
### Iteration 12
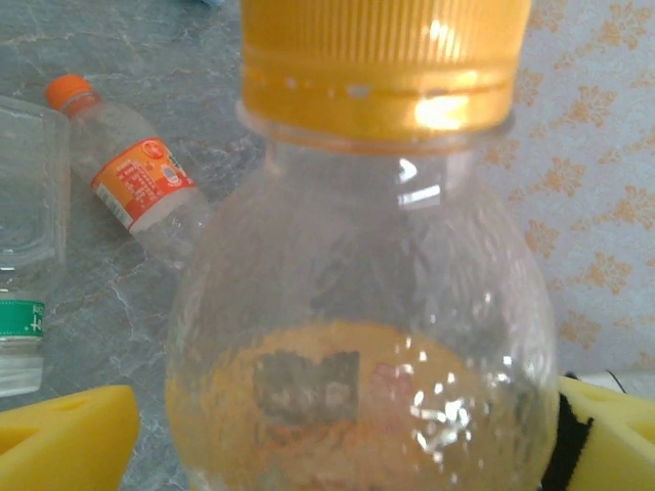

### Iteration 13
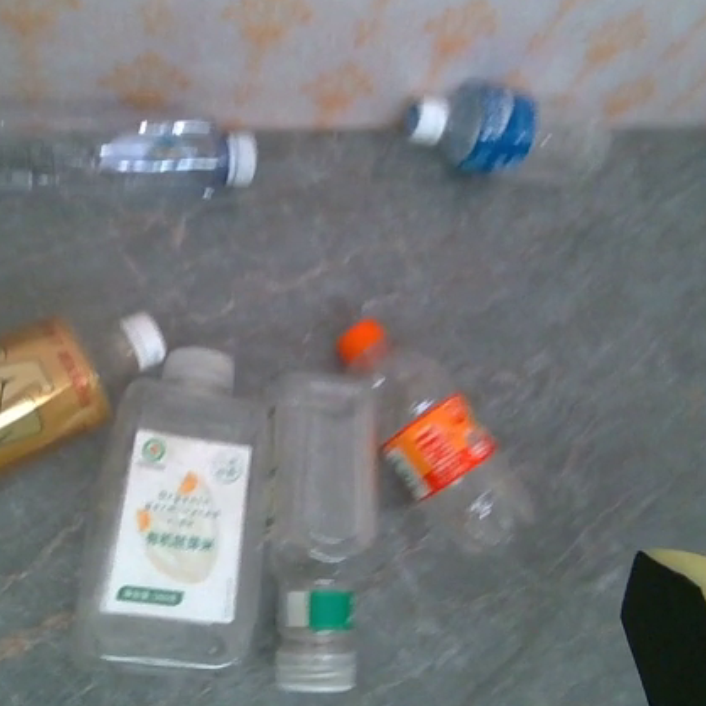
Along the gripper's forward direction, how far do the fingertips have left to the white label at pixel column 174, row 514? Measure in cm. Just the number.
18.7
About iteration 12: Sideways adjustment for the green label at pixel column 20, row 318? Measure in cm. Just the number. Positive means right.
-15.9
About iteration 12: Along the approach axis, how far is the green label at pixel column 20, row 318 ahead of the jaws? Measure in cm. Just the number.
9.8
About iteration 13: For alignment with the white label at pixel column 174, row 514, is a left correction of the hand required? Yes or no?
yes
